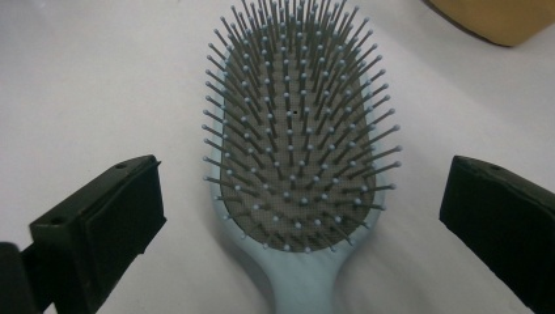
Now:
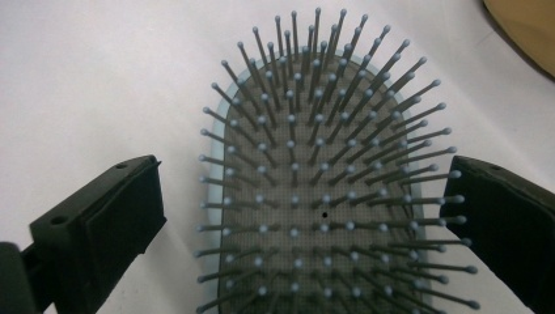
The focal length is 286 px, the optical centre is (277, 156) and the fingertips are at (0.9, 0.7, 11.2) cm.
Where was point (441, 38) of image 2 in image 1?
[389, 14]
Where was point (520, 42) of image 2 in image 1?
[447, 11]
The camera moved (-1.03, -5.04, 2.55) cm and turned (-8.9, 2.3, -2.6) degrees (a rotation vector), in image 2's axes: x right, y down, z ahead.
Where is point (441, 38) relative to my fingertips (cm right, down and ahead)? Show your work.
In image 1: (389, 14)
Lens distortion: small
Corrected for the turn = (389, 14) rotated by (8.9, -2.3, 2.6) degrees = (394, -38)
Parallax in y = -38 - 38 = -76 px
Pixels from centre = -38 - 156 = -194 px
Depth = (focal length · move down - pixels from centre · move ahead) / parallax = (286 · (-5.04) - (-194) · 2.55) / (-76) = (-1441.44 - (-494.7)) / (-76) = -946.74 / (-76) = 12.5 cm
Right of the camera = (x - centre x) · depth / focal length = (441 - 277) · 12.5 / 286 = 7.2 cm
Down from the camera = (y - centre y) · depth / focal length = (38 - 156) · 12.5 / 286 = -5.2 cm
From the fingertips = (right, down, depth) - fingertips = (7.2, -5.2, 12.5) - (0.9, 0.7, 11.2) = (6.3, -5.9, 1.3) cm
Between the fingers? no
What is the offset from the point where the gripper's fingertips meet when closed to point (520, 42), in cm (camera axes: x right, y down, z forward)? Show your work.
In image 1: (447, 11)
Lens distortion: small
Corrected for the turn = (447, 11) rotated by (8.9, -2.3, 2.6) degrees = (455, -37)
Parallax in y = -37 - 42 = -79 px
Pixels from centre = -37 - 156 = -193 px
Depth = (focal length · move down - pixels from centre · move ahead) / parallax = (286 · (-5.04) - (-193) · 2.55) / (-79) = (-1441.44 - (-492.15)) / (-79) = -949.29 / (-79) = 12.0 cm
Right of the camera = (x - centre x) · depth / focal length = (520 - 277) · 12.0 / 286 = 10.2 cm
Down from the camera = (y - centre y) · depth / focal length = (42 - 156) · 12.0 / 286 = -4.8 cm
From the fingertips = (right, down, depth) - fingertips = (10.2, -4.8, 12.0) - (0.9, 0.7, 11.2) = (9.3, -5.5, 0.8) cm
Between the fingers? no
